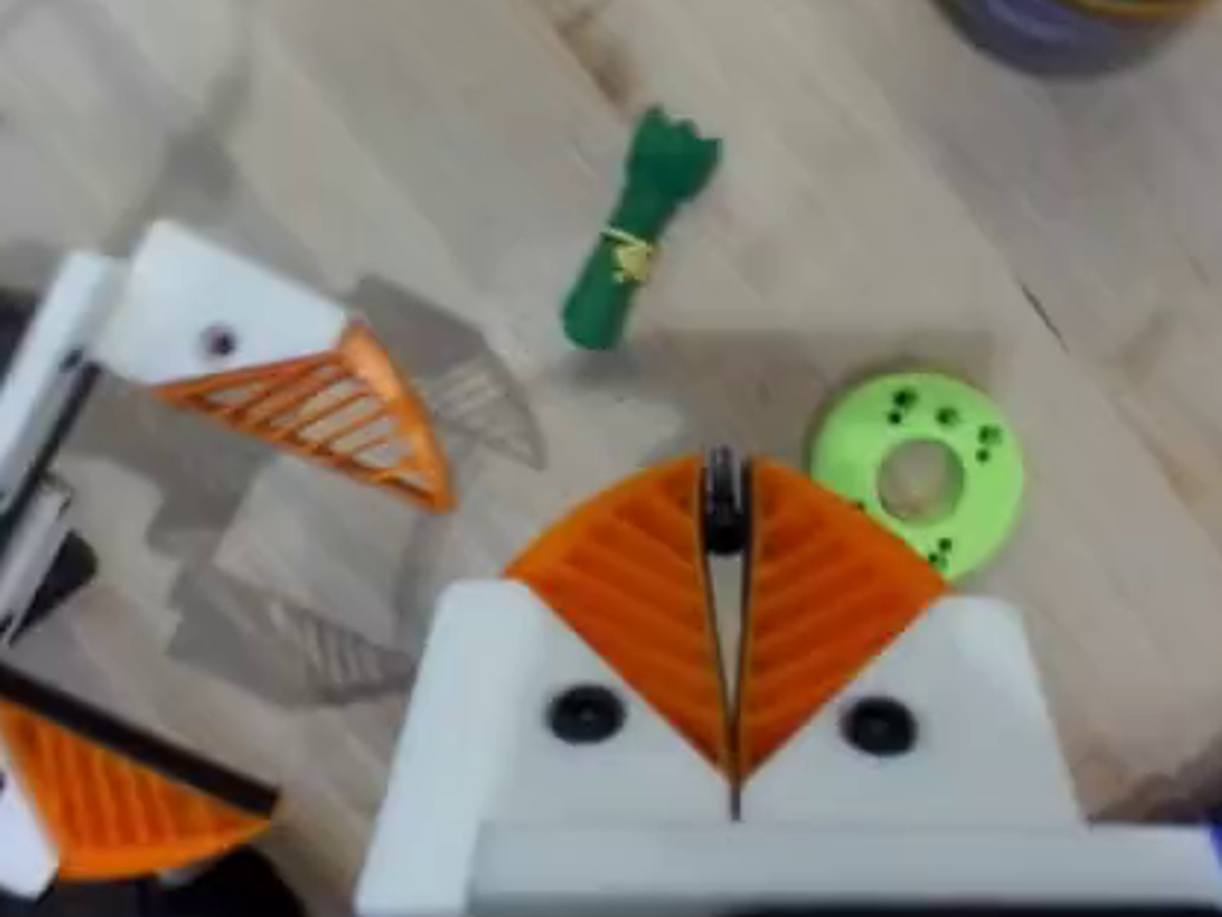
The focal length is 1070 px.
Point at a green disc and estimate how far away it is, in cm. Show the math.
Position in the image: (917, 407)
Endpoints: (844, 395), (1016, 523)
Size in the image = sqrt((1016 - 844)^2 + (523 - 395)^2) = 214 px
Real size: about 9.0 cm
Distance = focal length * real size / size in the image = 1070 * 9.0 / 214 = 45.0 cm
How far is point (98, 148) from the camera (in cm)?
43.4
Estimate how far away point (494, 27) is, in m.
0.44
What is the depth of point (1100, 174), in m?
0.46
